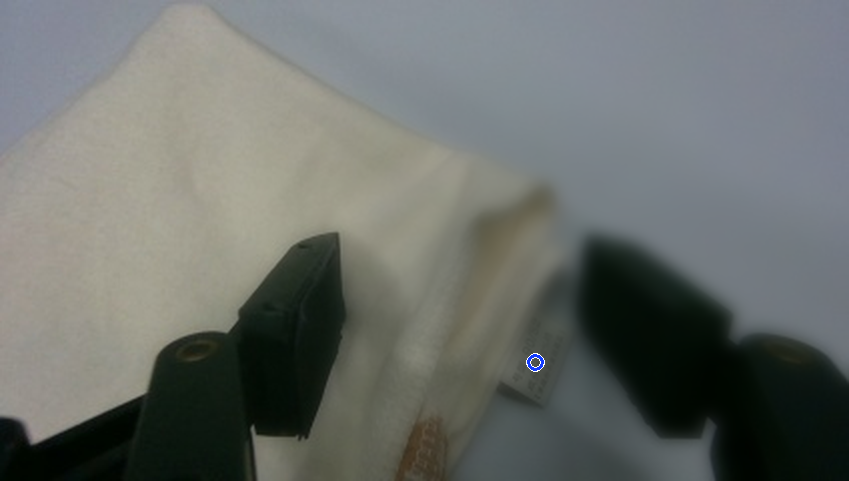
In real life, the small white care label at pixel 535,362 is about 2.0 centimeters long.
